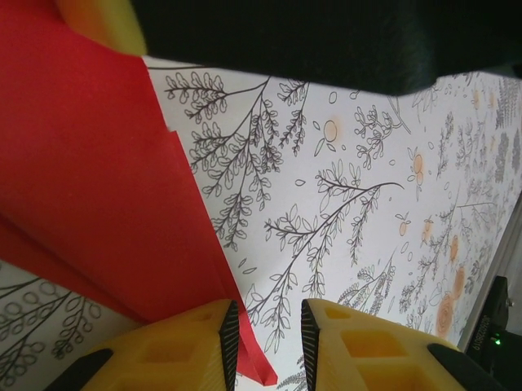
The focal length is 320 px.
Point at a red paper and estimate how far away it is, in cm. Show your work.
Location: (96, 179)
Endpoints: (29, 236), (189, 170)
Size in pixels = √((189 - 29)² + (236 - 170)²) = 173 px
True size ≈ 3.8 cm
Depth = focal length · true size / size in pixels = 320 · 3.8 / 173 = 7.0 cm
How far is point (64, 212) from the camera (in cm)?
6.6
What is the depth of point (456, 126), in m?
0.24
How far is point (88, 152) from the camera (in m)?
0.07
